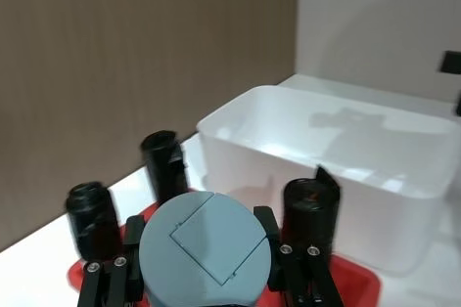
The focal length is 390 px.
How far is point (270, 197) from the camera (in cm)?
48.1
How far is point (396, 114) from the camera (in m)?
0.537
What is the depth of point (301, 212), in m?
0.291
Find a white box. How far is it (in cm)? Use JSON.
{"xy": [392, 158], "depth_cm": 55.6}
